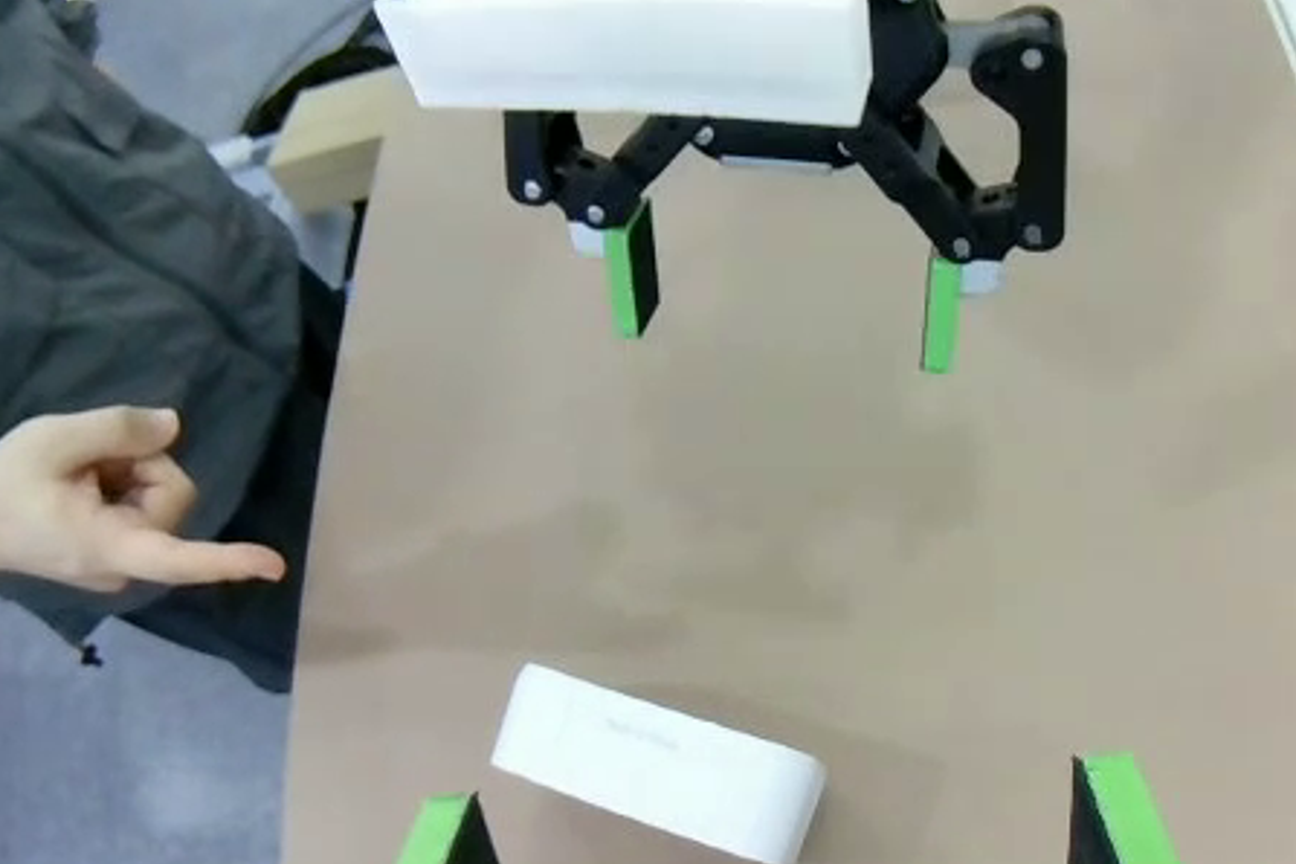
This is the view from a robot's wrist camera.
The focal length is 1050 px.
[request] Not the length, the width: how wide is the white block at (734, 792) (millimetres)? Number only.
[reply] 48
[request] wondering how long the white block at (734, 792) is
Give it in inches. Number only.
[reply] 5.4
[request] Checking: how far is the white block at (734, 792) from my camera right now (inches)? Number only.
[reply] 16.1
